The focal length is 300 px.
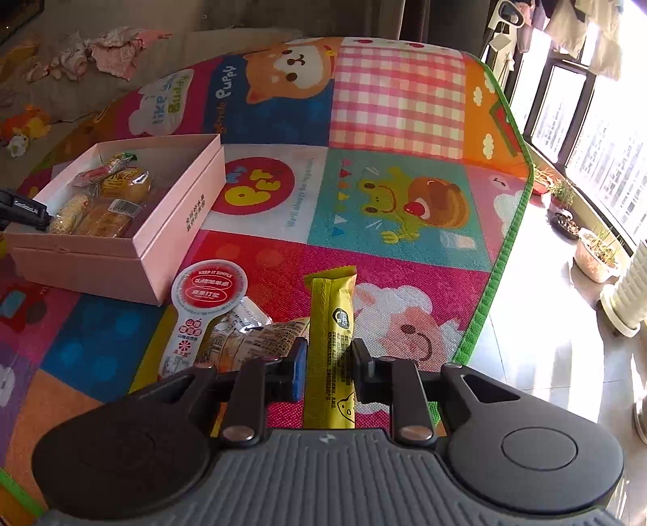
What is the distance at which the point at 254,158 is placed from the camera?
395mm

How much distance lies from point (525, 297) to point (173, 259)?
4.052 ft

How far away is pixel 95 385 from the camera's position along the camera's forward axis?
0.16m

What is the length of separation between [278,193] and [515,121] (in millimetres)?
389

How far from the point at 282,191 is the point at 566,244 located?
1.75 m

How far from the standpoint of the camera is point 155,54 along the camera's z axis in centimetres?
78.1

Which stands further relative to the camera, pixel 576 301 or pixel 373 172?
pixel 576 301

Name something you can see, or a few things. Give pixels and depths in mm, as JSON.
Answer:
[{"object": "round-headed pouch", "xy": [201, 307], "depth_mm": 206}, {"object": "yellow snack stick", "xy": [330, 344], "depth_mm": 121}, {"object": "mat", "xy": [400, 101], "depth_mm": 376}]

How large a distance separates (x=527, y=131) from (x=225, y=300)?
3.36 meters

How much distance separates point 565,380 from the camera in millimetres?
771

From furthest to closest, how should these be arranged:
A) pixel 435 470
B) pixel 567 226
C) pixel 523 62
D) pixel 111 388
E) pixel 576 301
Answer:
pixel 523 62 → pixel 567 226 → pixel 576 301 → pixel 111 388 → pixel 435 470

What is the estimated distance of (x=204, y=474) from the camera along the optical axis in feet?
0.14

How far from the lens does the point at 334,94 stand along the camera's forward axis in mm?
377

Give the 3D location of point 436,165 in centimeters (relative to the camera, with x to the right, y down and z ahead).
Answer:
(15.1, -15.1, 38.6)

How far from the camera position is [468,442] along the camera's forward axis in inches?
1.98

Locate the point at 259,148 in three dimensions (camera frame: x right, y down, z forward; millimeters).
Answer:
(-101, -180, 403)

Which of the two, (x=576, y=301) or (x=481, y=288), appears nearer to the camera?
(x=481, y=288)

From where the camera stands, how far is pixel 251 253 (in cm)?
26.9
